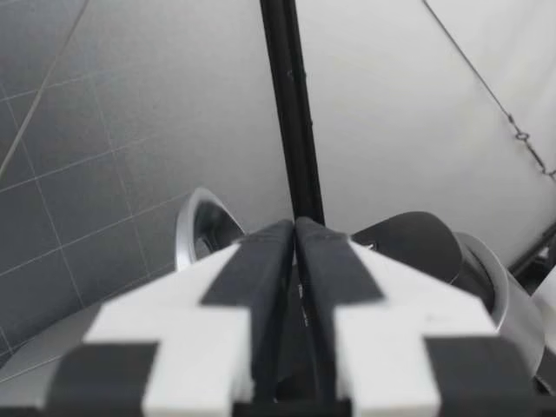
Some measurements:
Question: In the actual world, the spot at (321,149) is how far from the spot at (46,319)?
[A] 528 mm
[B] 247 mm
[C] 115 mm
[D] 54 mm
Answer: B

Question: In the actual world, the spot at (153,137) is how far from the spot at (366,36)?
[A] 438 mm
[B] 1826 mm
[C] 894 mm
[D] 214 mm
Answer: D

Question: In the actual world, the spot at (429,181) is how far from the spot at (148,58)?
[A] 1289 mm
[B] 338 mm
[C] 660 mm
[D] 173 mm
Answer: B

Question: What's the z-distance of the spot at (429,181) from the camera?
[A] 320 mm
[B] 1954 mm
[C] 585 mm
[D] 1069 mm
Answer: C

